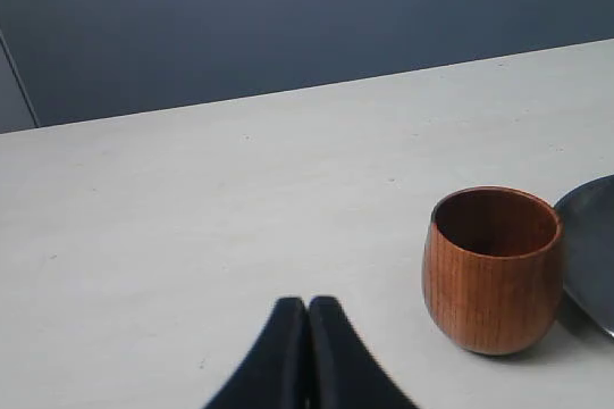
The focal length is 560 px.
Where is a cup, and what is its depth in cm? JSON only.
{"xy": [494, 269], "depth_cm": 28.5}
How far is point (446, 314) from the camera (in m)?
0.317
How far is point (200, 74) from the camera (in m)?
0.894
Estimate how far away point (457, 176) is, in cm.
49.0
